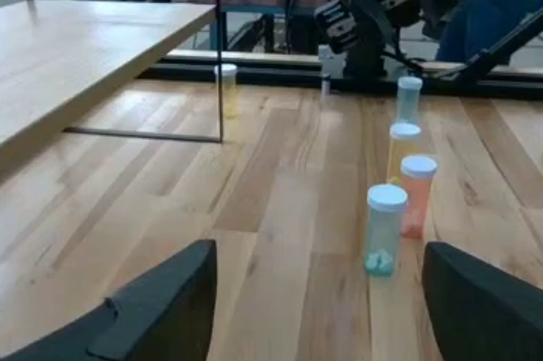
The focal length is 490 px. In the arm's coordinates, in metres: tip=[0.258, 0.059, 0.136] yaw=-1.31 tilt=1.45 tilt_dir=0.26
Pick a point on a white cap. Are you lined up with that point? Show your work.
White cap: pixel (384, 196)
Where the gripper would land if it went straight down: below the picture
Gap right in the picture ~ 0.057 m
Gap up in the picture ~ 0.201 m
Picture right, in the arm's axes = (cos(yaw), sin(yaw)) = (cos(-1.31), sin(-1.31)) = (0.258, -0.966)
Picture up, in the arm's axes = (-sin(yaw), cos(yaw)) = (0.966, 0.258)
Move = gap right * picture right + gap up * picture up = 0.057 * (0.258, -0.966) + 0.201 * (0.966, 0.258) = (0.209, -0.003) m
Target = tip + move = (0.258, 0.059) + (0.209, -0.003) = (0.467, 0.056) m
Length of the move = sqrt(0.209**2 + (-0.003)**2) = 0.209 m
Lined up (within 0.02 m)? 0.209 >= 0.02, so no
